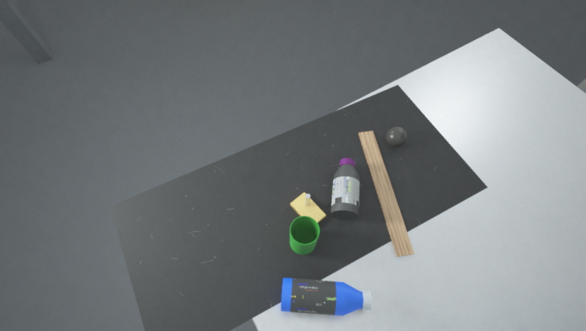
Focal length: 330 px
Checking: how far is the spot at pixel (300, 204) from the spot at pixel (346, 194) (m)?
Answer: 0.091 metres.
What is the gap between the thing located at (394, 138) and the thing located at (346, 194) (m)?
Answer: 0.092 metres.
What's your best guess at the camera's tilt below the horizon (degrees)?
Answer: 62 degrees.
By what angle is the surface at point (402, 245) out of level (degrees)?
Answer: 0 degrees.
